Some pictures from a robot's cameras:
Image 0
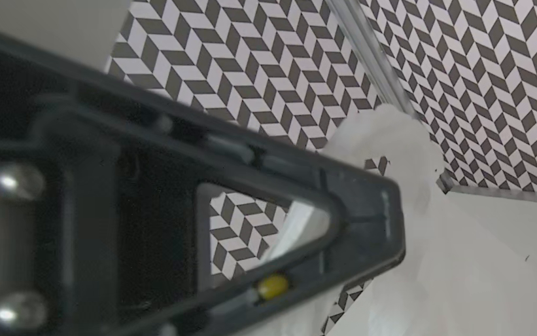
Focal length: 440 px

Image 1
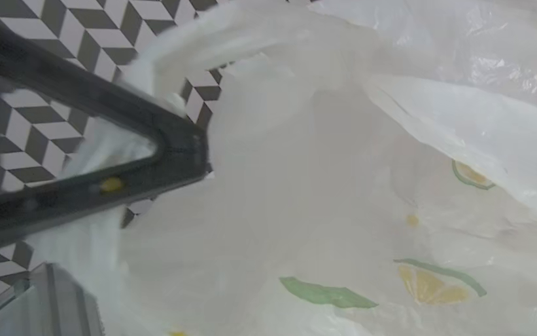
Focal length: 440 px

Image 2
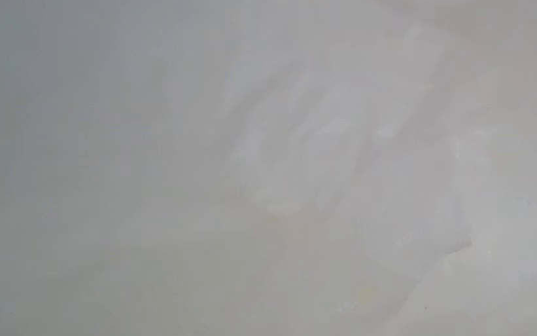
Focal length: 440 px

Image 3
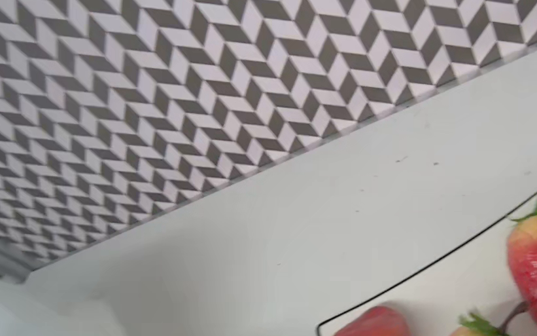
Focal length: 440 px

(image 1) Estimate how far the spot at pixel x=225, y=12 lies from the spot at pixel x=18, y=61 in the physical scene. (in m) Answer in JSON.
{"value_m": 0.059}
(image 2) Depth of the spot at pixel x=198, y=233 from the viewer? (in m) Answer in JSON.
{"value_m": 0.262}
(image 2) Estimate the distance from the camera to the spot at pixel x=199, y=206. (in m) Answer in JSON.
{"value_m": 0.269}
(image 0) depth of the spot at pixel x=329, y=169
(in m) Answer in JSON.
{"value_m": 0.104}
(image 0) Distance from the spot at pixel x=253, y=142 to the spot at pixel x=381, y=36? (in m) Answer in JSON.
{"value_m": 0.603}
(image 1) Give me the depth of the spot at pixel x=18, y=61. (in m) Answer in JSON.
{"value_m": 0.147}
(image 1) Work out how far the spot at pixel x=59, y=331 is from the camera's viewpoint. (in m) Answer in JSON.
{"value_m": 0.478}
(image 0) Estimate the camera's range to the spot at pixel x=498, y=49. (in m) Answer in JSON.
{"value_m": 0.484}
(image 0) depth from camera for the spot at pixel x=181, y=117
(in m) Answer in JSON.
{"value_m": 0.107}
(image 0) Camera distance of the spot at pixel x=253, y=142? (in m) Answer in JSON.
{"value_m": 0.106}
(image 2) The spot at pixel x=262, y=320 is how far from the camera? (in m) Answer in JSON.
{"value_m": 0.217}
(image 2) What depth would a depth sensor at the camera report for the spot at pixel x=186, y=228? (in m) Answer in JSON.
{"value_m": 0.266}
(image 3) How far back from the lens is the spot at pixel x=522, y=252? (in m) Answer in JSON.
{"value_m": 0.199}
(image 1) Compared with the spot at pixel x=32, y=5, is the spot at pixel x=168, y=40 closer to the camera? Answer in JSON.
{"value": true}
